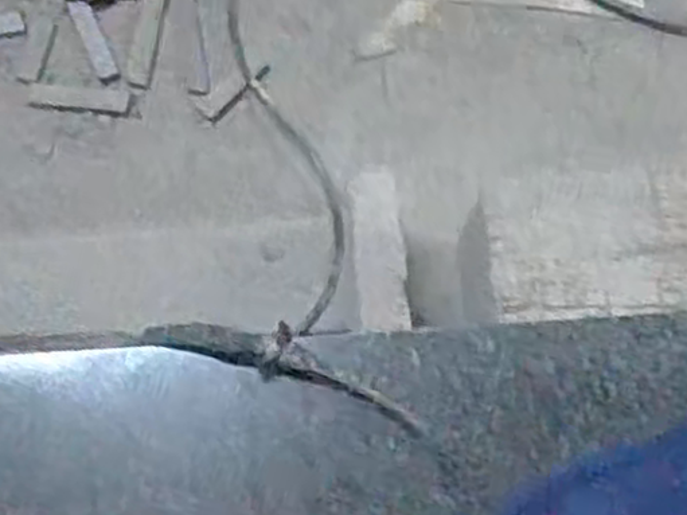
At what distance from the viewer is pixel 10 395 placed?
1.988ft

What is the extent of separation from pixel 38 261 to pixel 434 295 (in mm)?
311

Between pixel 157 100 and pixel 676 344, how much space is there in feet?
1.440

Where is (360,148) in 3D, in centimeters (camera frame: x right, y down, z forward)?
(1.4, -8.6, 81.5)

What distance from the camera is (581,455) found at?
1.951 ft

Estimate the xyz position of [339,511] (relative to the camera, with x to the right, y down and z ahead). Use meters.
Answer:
(-0.002, 0.150, 0.599)

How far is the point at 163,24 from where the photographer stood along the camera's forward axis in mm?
839

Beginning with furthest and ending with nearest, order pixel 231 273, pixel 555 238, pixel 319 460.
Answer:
pixel 231 273 > pixel 555 238 > pixel 319 460

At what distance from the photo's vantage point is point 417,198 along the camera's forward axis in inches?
31.84

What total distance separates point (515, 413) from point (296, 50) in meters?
0.371

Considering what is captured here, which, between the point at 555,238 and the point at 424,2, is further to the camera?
the point at 424,2

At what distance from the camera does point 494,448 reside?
1.964ft

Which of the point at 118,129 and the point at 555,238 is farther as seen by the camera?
the point at 118,129

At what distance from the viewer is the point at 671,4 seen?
0.848 m

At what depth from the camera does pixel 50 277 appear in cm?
77.8

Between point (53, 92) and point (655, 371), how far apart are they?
50.9 cm

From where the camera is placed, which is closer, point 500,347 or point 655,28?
point 500,347

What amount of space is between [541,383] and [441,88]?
0.300 m

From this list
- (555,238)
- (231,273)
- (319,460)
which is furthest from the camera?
(231,273)

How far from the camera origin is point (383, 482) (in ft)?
1.971

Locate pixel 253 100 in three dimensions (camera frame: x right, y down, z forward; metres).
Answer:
(-0.073, -0.127, 0.821)

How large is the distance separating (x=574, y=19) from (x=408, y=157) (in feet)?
0.597

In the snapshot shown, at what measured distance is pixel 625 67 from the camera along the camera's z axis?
835 mm
